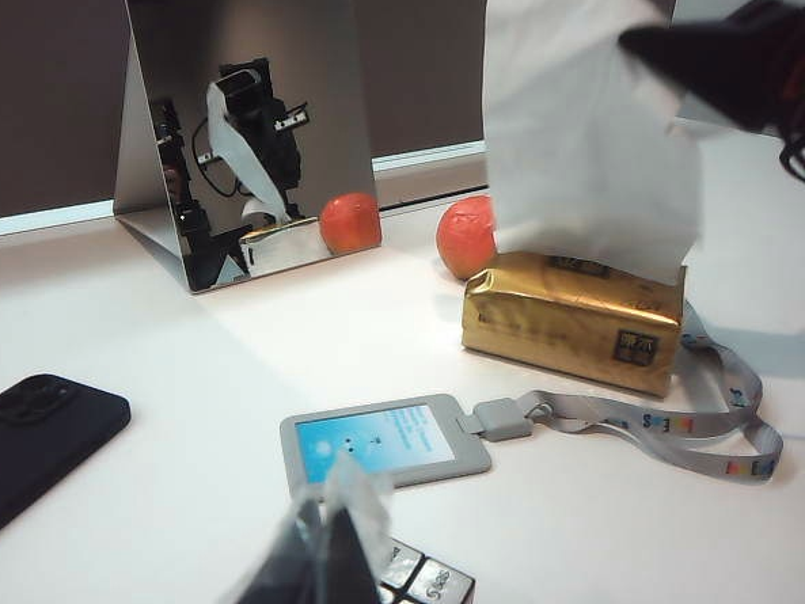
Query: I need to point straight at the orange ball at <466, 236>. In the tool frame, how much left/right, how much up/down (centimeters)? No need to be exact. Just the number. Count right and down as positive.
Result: (+7, +14)
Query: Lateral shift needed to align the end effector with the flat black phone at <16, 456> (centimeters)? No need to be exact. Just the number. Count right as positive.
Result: -18
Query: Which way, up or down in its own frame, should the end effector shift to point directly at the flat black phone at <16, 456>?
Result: down
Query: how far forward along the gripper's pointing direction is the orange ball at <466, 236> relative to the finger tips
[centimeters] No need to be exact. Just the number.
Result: 40
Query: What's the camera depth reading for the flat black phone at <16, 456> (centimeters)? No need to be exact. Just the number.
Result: 32
